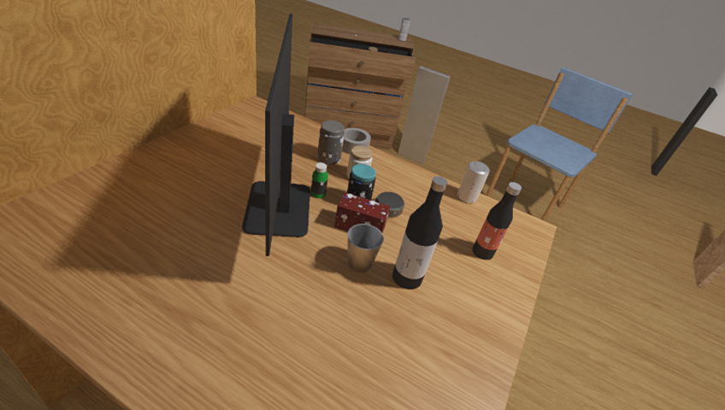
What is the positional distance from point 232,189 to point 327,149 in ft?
1.054

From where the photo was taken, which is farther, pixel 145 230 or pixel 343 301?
pixel 145 230

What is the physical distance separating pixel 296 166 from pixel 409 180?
370mm

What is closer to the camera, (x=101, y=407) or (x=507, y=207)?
(x=507, y=207)

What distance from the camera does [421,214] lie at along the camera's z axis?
851 millimetres

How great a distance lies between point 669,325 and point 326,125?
2.122 m

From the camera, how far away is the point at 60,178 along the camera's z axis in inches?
42.44

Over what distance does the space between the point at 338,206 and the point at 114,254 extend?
0.533 meters

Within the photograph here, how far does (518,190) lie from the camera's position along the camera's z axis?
0.959m

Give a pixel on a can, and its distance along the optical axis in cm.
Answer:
(473,182), 122.4 cm

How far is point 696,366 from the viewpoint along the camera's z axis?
1.942m

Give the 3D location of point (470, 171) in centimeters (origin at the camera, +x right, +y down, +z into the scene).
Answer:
(32.6, -10.2, 121.3)

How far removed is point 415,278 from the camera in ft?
3.108

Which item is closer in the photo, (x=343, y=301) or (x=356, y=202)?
(x=343, y=301)

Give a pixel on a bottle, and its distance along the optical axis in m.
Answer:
[496, 224], 1.012 m

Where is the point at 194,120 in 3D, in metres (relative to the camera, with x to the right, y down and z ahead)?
(-0.585, -0.296, 1.402)

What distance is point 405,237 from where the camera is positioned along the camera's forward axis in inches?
35.40

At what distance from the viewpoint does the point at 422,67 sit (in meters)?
2.599

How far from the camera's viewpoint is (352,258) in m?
0.961
